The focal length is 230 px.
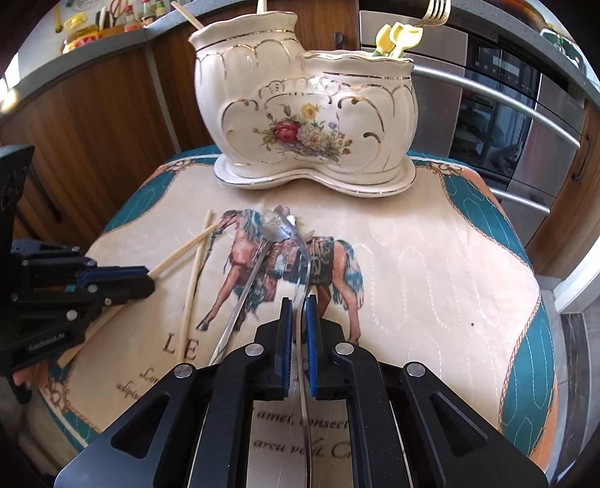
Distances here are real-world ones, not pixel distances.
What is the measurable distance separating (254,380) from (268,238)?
0.359ft

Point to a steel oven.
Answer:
(506,123)

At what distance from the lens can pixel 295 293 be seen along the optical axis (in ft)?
0.438

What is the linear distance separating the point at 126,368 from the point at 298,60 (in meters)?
0.230

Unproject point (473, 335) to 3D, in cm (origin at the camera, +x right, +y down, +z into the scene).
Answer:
(10.0, 5.0, 9.9)

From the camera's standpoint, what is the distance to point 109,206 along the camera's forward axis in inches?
14.10

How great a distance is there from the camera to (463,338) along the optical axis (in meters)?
0.099

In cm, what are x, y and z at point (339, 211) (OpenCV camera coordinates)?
(3.0, -2.8, 17.5)

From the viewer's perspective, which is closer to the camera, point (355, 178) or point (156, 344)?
point (156, 344)

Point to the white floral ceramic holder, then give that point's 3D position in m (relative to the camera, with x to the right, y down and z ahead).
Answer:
[308,112], at (0.005, -0.087, 0.130)

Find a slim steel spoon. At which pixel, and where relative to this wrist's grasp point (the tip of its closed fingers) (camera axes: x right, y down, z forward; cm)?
(244, 297), offset (-3.5, -0.7, 0.5)

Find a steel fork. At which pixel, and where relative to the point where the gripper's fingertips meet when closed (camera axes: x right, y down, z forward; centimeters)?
[300,243], offset (-0.1, -3.9, 2.9)

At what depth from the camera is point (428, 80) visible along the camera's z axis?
0.927 ft

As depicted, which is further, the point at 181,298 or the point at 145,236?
the point at 145,236

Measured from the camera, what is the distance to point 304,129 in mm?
141

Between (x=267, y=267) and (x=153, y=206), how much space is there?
155 millimetres

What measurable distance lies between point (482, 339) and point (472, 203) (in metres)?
0.131

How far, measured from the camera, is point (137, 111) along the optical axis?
14.09 inches

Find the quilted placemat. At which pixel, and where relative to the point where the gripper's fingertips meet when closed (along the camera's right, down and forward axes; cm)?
(431, 262), offset (8.7, -2.7, 0.7)

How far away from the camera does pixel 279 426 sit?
0.085 metres

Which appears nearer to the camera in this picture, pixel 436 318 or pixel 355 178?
pixel 436 318

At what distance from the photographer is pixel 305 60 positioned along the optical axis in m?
0.112
